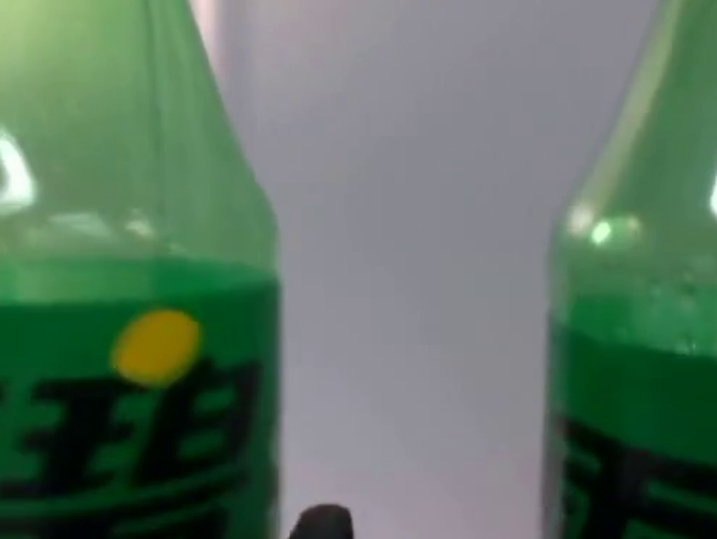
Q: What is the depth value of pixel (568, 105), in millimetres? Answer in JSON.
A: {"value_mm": 278}
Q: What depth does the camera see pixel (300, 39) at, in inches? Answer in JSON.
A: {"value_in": 14.1}
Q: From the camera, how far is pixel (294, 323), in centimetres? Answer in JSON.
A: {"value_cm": 37.8}
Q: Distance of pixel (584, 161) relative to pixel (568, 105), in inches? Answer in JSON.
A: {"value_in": 0.7}
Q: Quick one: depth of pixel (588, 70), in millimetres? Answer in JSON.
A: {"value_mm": 273}
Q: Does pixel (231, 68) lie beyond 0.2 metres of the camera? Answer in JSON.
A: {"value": true}
